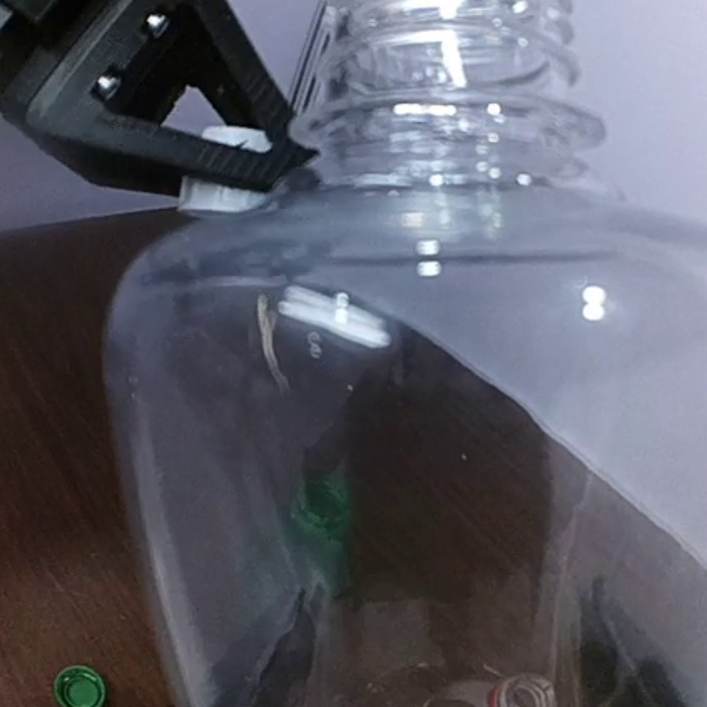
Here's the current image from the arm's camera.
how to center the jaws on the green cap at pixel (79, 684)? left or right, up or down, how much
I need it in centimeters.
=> 21.1 centimetres to the left and 20.9 centimetres down
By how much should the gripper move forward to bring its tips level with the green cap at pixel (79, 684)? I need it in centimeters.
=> 6.7 centimetres
